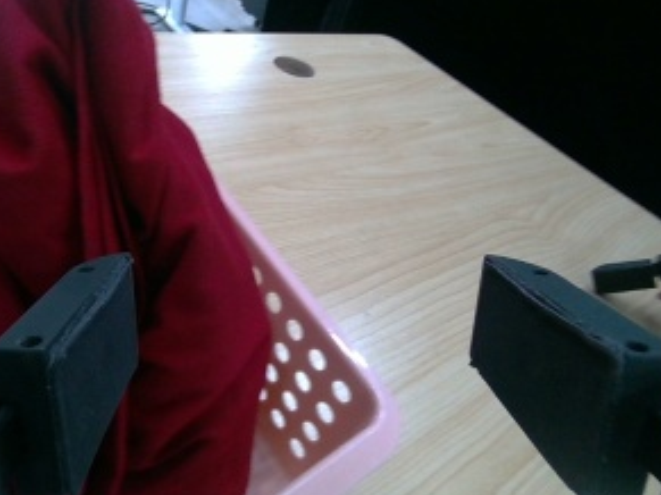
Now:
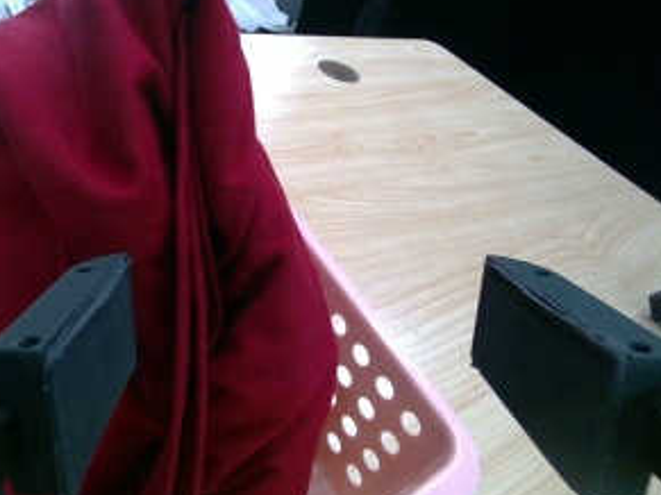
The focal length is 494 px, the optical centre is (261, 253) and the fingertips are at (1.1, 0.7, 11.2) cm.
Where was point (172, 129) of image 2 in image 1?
[73, 107]
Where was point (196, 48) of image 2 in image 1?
[91, 29]
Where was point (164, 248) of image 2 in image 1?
[70, 222]
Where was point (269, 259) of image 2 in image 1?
[183, 232]
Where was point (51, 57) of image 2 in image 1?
out of view
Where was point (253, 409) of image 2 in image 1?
[180, 381]
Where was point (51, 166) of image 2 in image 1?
out of view
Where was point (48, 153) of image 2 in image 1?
out of view
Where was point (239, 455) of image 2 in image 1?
[171, 427]
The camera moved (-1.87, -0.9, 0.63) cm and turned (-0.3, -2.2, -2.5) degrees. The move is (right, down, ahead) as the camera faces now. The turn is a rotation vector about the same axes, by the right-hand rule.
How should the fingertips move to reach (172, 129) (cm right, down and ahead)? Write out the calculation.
In image 1: (73, 107)
Lens distortion: small
Corrected for the turn = (73, 107) rotated by (0.3, 2.2, 2.5) degrees = (101, 99)
Shift in x = 101 - 172 = -71 px
Pixels from centre = 101 - 261 = -160 px
Depth = (focal length * move right - pixels from centre * move ahead) / shift = (494 * (-1.87) - (-160) * 0.63) / (-71) = (-923.78 - (-100.8)) / (-71) = -822.98 / (-71) = 11.6 cm
Right of the camera = (x - centre x) * depth / focal length = (172 - 261) * 11.6 / 494 = -2.1 cm
Down from the camera = (y - centre y) * depth / focal length = (129 - 253) * 11.6 / 494 = -2.9 cm
From the fingertips = (right, down, depth) - fingertips = (-2.1, -2.9, 11.6) - (1.1, 0.7, 11.2) = (-3.2, -3.6, 0.4) cm
Between the fingers? no
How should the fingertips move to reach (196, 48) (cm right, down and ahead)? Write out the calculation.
In image 1: (91, 29)
Lens distortion: small
Corrected for the turn = (91, 29) rotated by (0.3, 2.2, 2.5) degrees = (121, 22)
Shift in x = 121 - 196 = -75 px
Pixels from centre = 121 - 261 = -140 px
Depth = (focal length * move right - pixels from centre * move ahead) / shift = (494 * (-1.87) - (-140) * 0.63) / (-75) = (-923.78 - (-88.2)) / (-75) = -835.58 / (-75) = 11.1 cm
Right of the camera = (x - centre x) * depth / focal length = (196 - 261) * 11.1 / 494 = -1.5 cm
Down from the camera = (y - centre y) * depth / focal length = (48 - 253) * 11.1 / 494 = -4.6 cm
From the fingertips = (right, down, depth) - fingertips = (-1.5, -4.6, 11.1) - (1.1, 0.7, 11.2) = (-2.6, -5.3, -0.1) cm
Between the fingers? no
